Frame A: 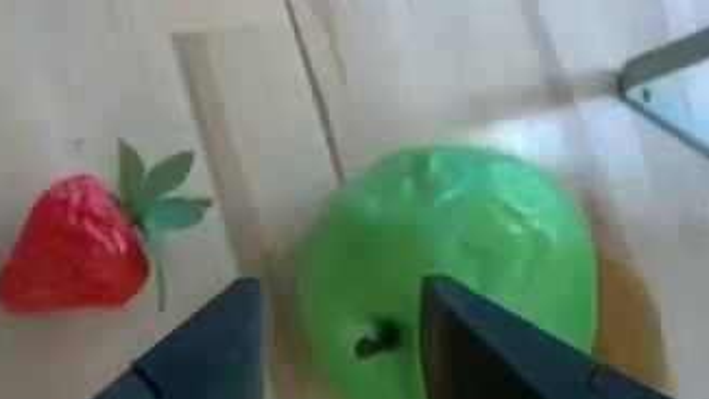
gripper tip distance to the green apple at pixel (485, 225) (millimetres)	59
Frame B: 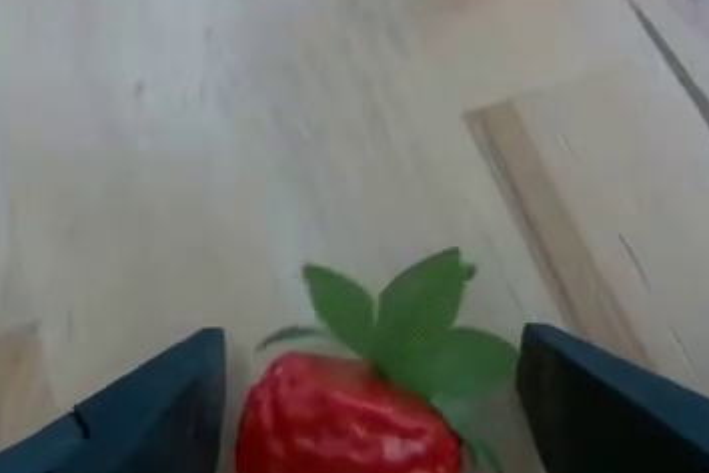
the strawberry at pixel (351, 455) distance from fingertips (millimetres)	26
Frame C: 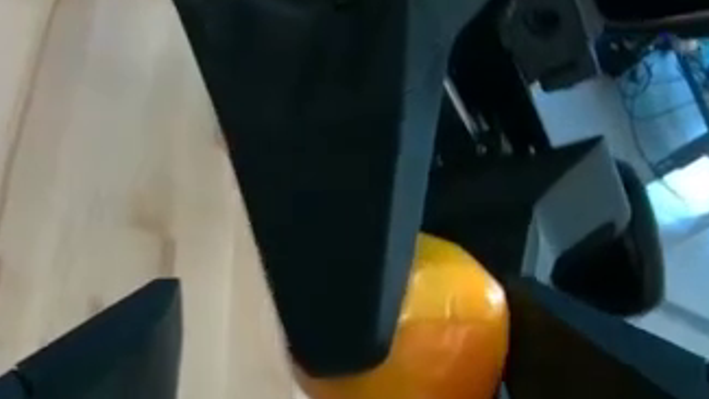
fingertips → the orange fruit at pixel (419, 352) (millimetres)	21
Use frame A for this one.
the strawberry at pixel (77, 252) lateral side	left
